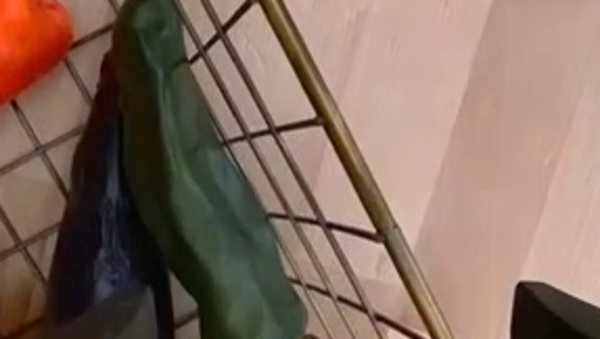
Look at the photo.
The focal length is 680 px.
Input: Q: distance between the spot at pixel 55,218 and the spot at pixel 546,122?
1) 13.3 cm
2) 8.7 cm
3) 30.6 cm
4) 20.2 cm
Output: 4
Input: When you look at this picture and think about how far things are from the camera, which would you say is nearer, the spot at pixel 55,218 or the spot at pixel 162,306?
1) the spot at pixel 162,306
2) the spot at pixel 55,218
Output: 1
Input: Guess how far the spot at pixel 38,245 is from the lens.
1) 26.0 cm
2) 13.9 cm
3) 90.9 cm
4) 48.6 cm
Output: 1
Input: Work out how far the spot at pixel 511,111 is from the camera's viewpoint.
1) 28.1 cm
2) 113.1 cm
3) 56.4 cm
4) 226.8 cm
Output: 1
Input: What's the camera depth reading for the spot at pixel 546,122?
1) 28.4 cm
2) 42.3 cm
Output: 1
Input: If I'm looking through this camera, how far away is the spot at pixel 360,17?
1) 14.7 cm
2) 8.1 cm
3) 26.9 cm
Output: 3
